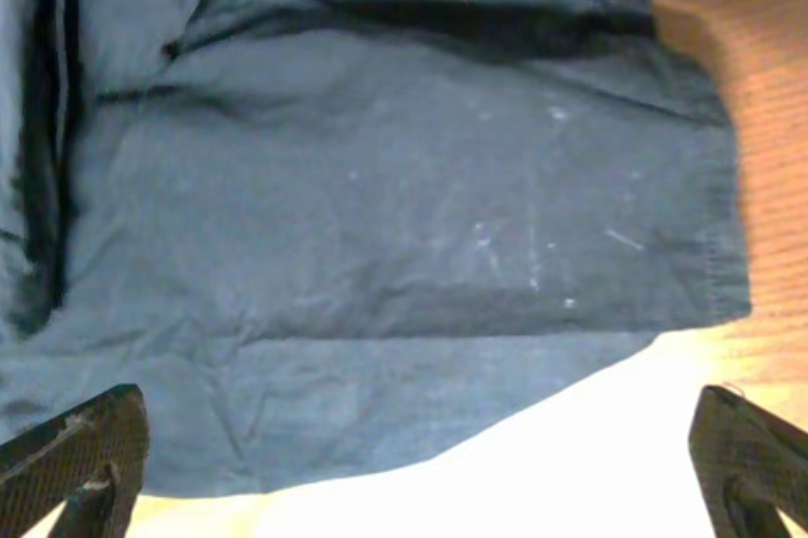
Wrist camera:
<question>Compute the distance along the gripper's forward axis from the finger tips to the garment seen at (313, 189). Reply in plain English.</question>
<answer>Still 183 millimetres.</answer>
<question>hmm, the garment... left of my hand or right? Reply in plain English.</question>
<answer>Left, as far as I can tell.</answer>
